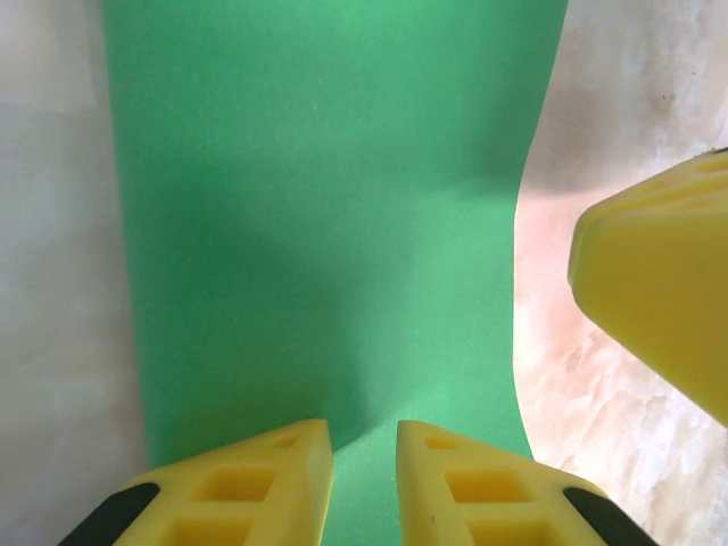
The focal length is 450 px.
How far is the spot at (501, 352) to the spot at (547, 21) (m)? Answer in a sentence.
Answer:
The distance of the spot at (501, 352) from the spot at (547, 21) is about 0.08 m.
Distance, the spot at (61, 116) to the spot at (567, 99) (m)? Answer in a sentence.
Answer:
The segment joining the spot at (61, 116) and the spot at (567, 99) has a length of 0.12 m.
I'd like the distance from the camera to the spot at (61, 116). I need it in m. Answer in a sentence.
Answer:
From the viewpoint of this photo, the spot at (61, 116) is 0.06 m away.
Which is closer to the camera if you compare the spot at (547, 21) and the spot at (19, 337)? Answer in a sentence.
Answer:
The nearer to the camera, of the spot at (547, 21) and the spot at (19, 337), is the spot at (19, 337).
